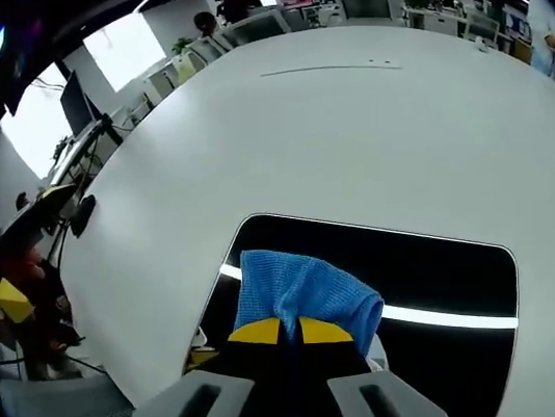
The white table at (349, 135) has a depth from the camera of 217 mm.
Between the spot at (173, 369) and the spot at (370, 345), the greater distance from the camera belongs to the spot at (173, 369).
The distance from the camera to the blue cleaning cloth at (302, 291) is 108 mm.
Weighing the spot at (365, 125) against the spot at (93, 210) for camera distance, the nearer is the spot at (365, 125).
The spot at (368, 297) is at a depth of 102 mm.
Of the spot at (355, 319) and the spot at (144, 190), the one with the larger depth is the spot at (144, 190).
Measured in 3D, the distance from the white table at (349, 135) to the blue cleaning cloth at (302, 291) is 175 mm.
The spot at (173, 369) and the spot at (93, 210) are 434 mm apart.
